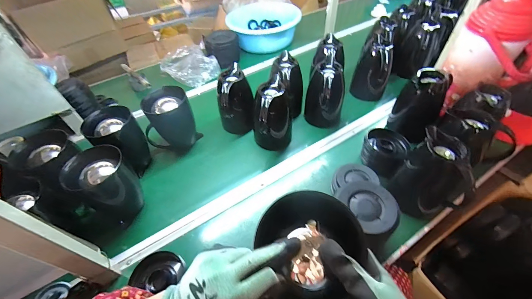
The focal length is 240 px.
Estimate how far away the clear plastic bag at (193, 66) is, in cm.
109.7
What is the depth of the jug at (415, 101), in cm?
72.7
